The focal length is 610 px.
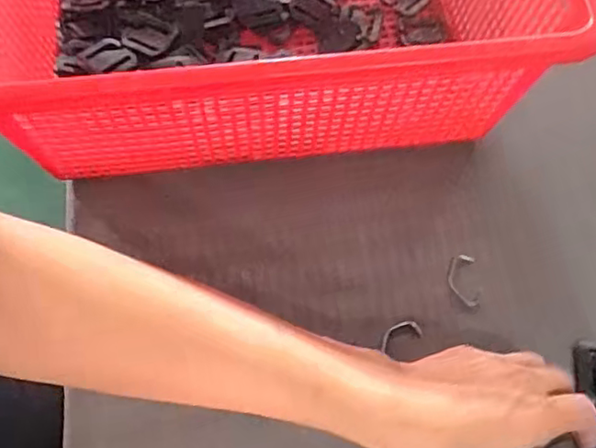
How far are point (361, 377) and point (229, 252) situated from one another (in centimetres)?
15.2

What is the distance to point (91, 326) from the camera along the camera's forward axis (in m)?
0.27

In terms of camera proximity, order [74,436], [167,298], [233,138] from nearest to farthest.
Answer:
[167,298], [74,436], [233,138]

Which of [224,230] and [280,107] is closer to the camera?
[280,107]

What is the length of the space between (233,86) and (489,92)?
0.17m

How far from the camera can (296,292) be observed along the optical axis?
39.4 cm

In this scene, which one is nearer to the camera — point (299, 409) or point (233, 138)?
point (299, 409)

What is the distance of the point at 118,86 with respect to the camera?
12.15 inches

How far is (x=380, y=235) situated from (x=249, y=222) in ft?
0.29

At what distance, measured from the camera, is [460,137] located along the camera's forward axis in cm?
44.0

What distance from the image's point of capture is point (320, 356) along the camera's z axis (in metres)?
0.28

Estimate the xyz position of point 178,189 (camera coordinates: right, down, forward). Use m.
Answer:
(-0.085, -0.025, 0.434)

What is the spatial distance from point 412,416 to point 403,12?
1.155 ft

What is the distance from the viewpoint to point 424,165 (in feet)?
1.43

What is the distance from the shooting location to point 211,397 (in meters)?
0.29

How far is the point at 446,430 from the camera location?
28.5 cm

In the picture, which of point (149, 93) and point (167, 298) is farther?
point (149, 93)

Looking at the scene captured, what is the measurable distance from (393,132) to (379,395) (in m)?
0.20

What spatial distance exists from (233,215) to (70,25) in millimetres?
207

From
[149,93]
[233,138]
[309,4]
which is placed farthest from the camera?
[309,4]

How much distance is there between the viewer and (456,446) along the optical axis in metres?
0.29

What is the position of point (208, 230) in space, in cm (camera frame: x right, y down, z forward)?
(-6.1, 0.5, 41.3)

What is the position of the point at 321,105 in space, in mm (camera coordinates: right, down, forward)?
(14, -71, 370)
